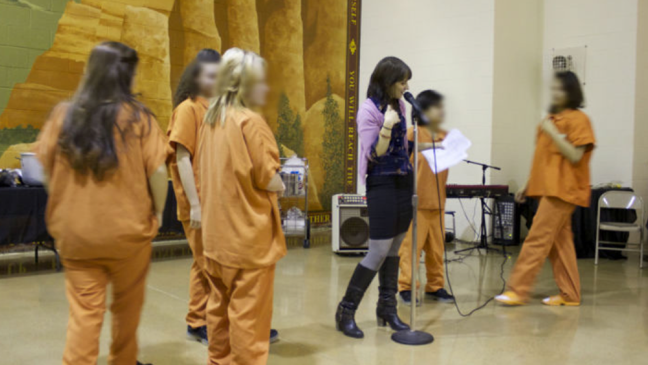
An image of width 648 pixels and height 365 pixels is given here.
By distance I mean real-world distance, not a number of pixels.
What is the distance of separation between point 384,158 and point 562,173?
4.44ft

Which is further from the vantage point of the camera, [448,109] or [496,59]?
[496,59]

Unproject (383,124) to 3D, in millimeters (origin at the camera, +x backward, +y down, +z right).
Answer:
(-2680, -268, 277)

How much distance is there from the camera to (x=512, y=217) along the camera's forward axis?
20.4 feet

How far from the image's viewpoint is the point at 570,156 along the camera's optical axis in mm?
3420

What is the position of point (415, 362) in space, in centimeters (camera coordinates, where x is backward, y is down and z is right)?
(-265, 83, 42)

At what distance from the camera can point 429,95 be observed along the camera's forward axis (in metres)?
2.97

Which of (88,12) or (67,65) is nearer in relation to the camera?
(67,65)

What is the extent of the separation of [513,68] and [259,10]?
2.97 m

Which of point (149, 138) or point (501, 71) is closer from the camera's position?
point (149, 138)

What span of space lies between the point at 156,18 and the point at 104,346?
192 inches

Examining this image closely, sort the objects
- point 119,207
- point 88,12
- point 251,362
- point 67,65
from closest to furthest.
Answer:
point 119,207 < point 251,362 < point 67,65 < point 88,12

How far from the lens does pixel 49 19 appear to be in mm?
4545

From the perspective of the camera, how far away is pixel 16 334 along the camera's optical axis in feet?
4.20

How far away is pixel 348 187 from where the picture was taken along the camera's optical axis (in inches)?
296

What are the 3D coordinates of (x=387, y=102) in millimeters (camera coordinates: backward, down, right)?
(-2857, -398, 316)

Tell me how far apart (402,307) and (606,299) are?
149 centimetres

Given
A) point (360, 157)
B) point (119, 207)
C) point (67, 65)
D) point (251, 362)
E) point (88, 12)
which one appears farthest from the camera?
point (88, 12)

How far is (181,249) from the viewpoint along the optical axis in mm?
4930

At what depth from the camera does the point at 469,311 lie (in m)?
3.60

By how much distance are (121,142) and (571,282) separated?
315 centimetres

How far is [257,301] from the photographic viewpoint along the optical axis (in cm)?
203

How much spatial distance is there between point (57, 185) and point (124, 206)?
0.19 m
